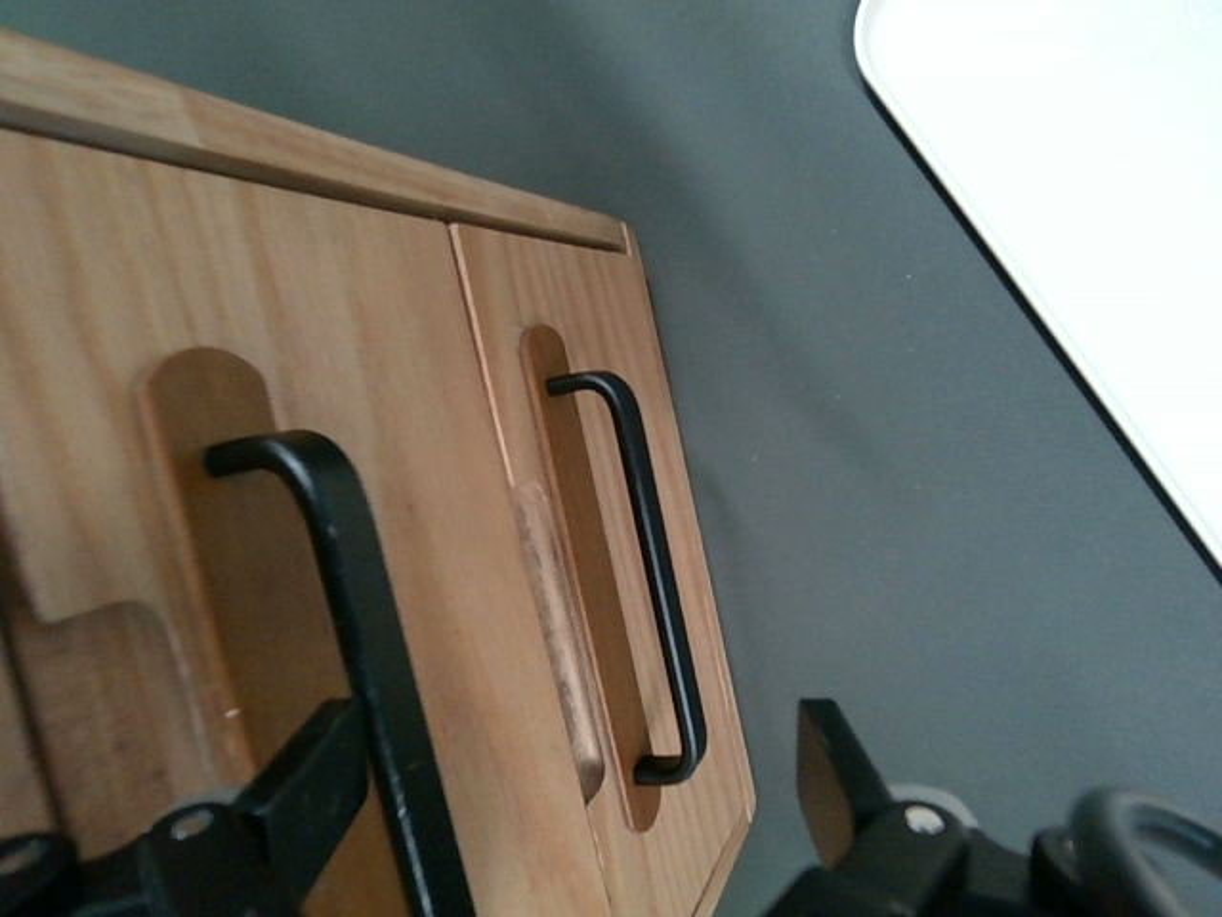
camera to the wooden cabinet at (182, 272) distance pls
15.9 cm
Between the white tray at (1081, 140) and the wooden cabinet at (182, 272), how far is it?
34.1 cm
